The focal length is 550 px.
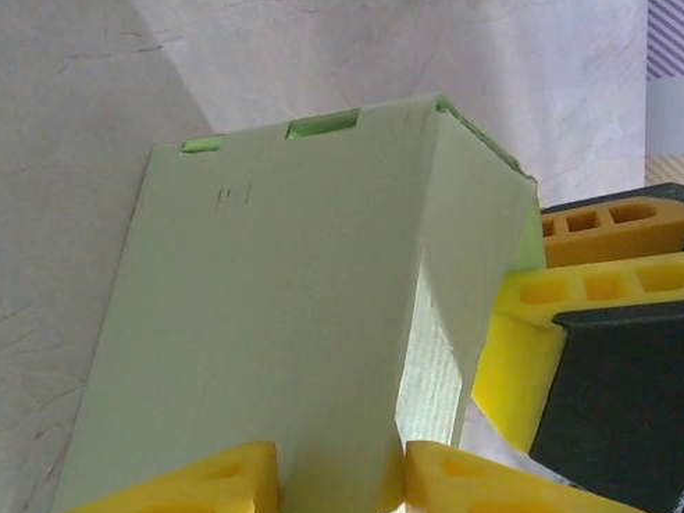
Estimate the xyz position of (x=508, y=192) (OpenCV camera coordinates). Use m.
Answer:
(0.033, -0.013, 0.109)

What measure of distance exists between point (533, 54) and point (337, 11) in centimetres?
19.7

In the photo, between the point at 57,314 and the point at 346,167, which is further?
the point at 57,314

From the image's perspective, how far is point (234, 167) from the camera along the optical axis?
4.92 inches

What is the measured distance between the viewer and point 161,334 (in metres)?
0.129

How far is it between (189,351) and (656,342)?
94 mm

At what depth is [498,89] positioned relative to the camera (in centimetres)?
32.7

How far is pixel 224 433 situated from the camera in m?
0.107

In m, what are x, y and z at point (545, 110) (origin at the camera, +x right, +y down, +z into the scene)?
(0.143, -0.102, 0.384)

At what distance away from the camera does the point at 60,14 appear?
138 millimetres

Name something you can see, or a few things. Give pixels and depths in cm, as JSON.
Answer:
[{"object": "box", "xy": [273, 306], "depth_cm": 10.6}]

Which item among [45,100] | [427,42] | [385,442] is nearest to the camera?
[385,442]

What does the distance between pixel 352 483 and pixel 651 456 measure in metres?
0.068

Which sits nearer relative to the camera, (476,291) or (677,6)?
(476,291)

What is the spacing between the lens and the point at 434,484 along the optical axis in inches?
2.87

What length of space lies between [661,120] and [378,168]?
0.675 m

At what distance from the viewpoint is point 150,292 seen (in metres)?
0.136

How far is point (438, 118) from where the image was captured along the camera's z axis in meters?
0.091
